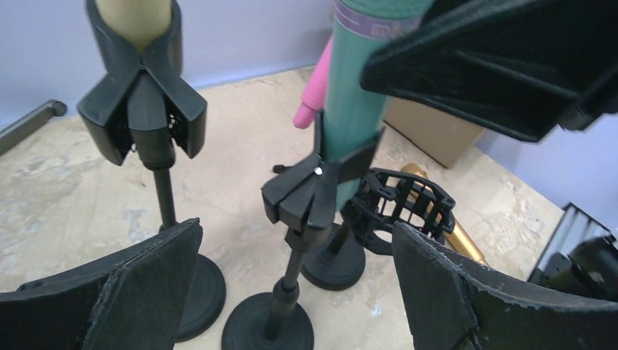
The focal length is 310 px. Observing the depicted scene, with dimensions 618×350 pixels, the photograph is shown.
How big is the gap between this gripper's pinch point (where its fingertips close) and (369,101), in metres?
0.07

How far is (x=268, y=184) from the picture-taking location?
0.17 m

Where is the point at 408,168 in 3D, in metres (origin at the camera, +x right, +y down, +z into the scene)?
(0.184, -0.017, 0.607)

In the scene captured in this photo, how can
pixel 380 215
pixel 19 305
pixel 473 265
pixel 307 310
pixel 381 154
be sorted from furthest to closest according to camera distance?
pixel 381 154 > pixel 307 310 > pixel 380 215 > pixel 473 265 > pixel 19 305

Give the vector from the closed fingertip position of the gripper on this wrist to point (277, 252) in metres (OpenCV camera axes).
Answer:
(-0.046, 0.085, 0.311)

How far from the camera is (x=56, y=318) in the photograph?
0.207 feet

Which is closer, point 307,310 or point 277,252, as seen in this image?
point 307,310

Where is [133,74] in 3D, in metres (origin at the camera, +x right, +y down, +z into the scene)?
(-0.084, -0.048, 0.145)

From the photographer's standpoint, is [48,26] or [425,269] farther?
[48,26]

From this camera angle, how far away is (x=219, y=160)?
55.4 centimetres

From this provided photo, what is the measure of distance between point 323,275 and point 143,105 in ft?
1.16

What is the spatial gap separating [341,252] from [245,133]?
1.003 ft

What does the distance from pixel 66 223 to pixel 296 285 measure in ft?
1.11

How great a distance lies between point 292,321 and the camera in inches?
15.13

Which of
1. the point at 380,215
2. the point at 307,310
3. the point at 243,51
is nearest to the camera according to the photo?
the point at 380,215

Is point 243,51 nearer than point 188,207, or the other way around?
point 188,207

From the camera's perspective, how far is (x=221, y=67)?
0.72m

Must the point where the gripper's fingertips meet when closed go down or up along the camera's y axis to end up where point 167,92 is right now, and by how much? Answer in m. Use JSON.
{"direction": "up", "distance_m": 0.064}

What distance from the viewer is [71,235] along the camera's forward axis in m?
0.40

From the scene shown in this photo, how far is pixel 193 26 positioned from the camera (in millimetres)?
612

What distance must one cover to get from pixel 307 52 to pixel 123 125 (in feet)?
2.63

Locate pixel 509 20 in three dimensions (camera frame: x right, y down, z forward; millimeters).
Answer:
(68, -55, 108)

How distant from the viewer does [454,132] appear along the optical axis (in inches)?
25.55

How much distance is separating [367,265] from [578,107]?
39.9cm

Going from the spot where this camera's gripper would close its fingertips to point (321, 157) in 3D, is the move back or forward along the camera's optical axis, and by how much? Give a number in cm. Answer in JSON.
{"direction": "forward", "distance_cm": 5.0}

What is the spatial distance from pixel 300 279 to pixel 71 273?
37.8 centimetres

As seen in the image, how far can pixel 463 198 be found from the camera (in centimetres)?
65.4
